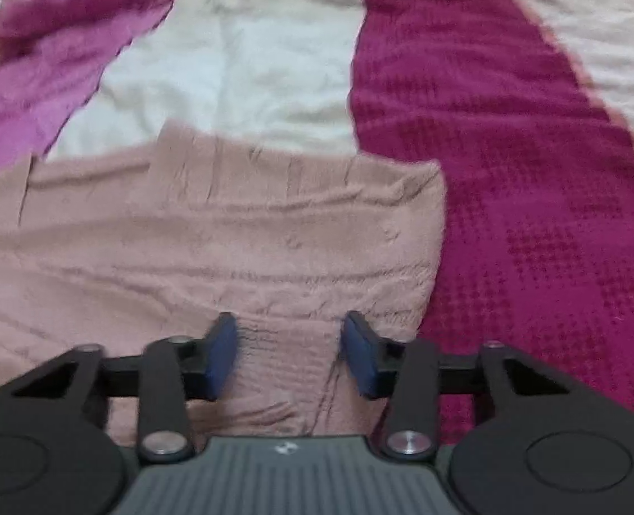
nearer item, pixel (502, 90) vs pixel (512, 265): pixel (512, 265)
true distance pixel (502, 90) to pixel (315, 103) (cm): 13
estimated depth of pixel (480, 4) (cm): 35
